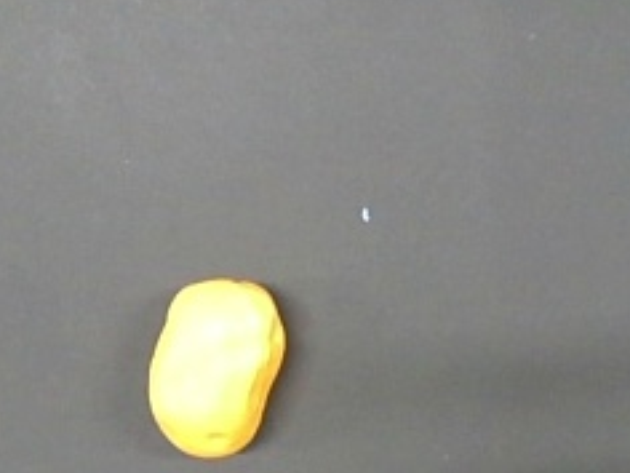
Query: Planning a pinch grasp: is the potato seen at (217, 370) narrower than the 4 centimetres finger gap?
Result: no
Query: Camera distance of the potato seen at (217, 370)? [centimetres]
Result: That's 50.9 centimetres.
